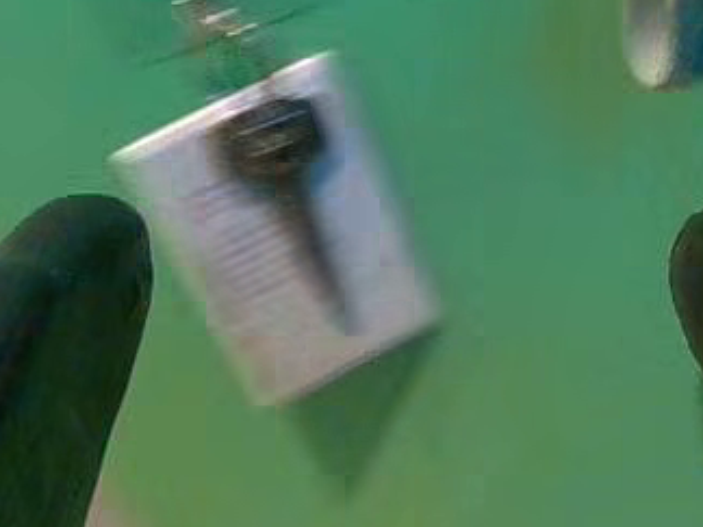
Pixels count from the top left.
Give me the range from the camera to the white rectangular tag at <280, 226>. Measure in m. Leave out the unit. 0.214
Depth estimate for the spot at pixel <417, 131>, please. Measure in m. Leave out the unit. 0.212
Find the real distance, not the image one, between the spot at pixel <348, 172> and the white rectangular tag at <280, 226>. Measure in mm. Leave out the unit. 21
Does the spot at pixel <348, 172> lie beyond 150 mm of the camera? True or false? True
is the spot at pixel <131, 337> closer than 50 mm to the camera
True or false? False
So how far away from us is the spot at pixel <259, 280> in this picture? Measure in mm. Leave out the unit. 221
